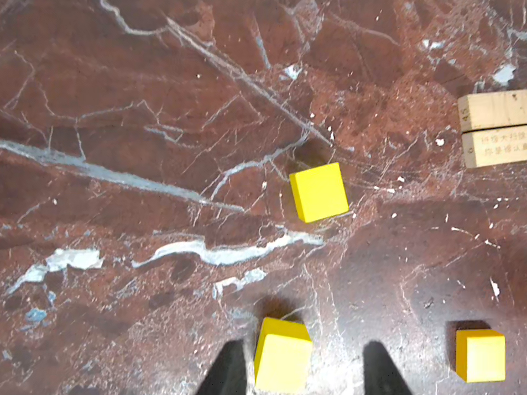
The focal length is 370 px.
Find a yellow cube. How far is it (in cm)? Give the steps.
Position in the image: (280, 356)
Opposite edges: (255, 351), (310, 362)
Size in pixels = √((310 − 255)² + (362 − 351)²) = 56 px
True size ≈ 3.4 cm
Depth = focal length × true size ÷ size in pixels = 370 × 3.4 ÷ 56 = 22.5 cm
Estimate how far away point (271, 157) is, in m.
0.27
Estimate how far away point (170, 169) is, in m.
0.25
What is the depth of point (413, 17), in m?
0.29
